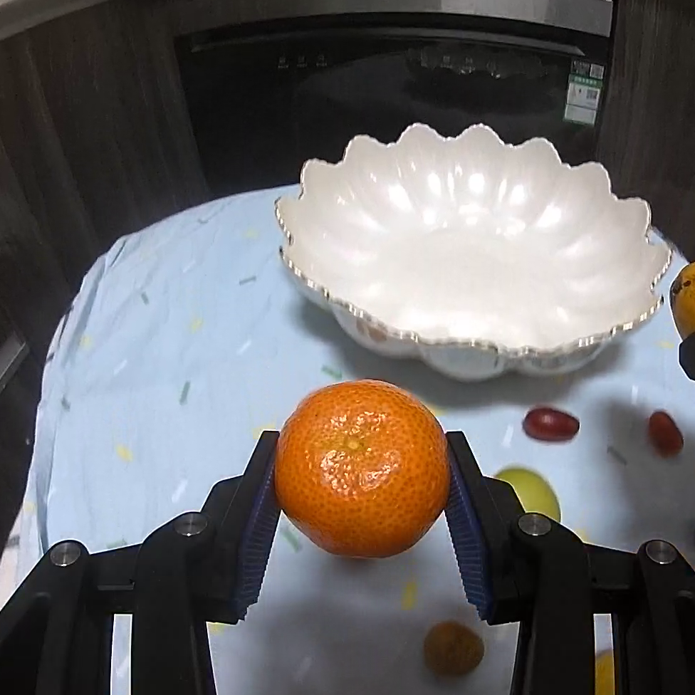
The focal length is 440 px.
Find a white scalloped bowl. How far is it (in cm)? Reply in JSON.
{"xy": [479, 256], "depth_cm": 34.6}
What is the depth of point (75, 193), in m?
0.455
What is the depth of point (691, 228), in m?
0.504
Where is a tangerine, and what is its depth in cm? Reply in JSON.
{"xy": [360, 452], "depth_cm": 9.3}
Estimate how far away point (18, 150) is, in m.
0.348
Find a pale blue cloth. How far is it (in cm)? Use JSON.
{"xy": [186, 346], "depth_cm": 29.8}
